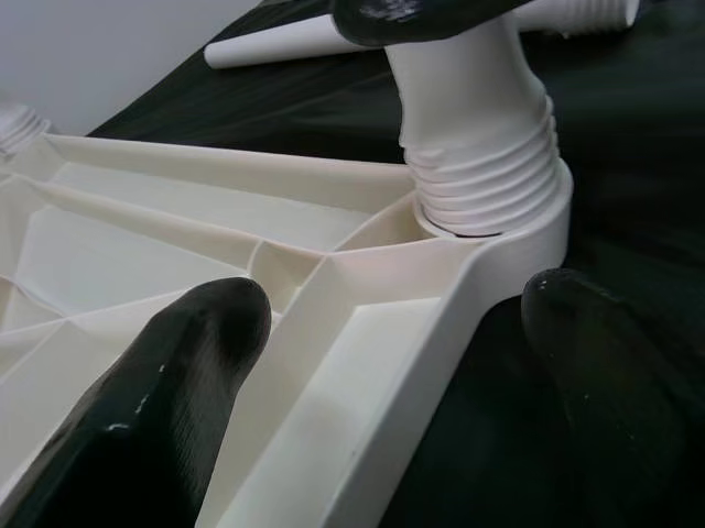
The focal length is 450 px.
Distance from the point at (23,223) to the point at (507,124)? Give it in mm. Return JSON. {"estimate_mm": 391}
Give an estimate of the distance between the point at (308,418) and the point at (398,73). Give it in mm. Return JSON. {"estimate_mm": 118}
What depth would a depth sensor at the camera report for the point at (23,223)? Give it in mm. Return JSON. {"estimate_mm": 357}
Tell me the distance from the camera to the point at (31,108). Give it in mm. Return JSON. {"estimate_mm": 451}
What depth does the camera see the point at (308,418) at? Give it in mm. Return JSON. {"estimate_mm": 157}
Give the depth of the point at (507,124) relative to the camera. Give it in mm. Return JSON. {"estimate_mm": 132}
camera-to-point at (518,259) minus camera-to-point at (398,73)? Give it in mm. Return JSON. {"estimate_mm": 26}
